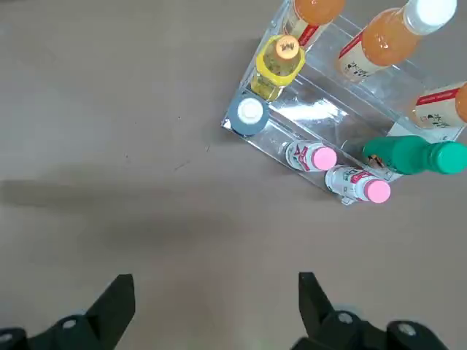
What tool-frame translation puts the tip on the small yellow bottle at (281,58), in cm?
Answer:
6.5 to the right; 17.6 up; 21.1 forward
Report the horizontal and vertical correction that brings the gripper in line with the green bottle at (407,154). Give it in cm.
Answer:
27.6 to the right; 5.5 up
What's the remaining forward stroke to the green bottle at (407,154), in cm?
Answer:
28.9
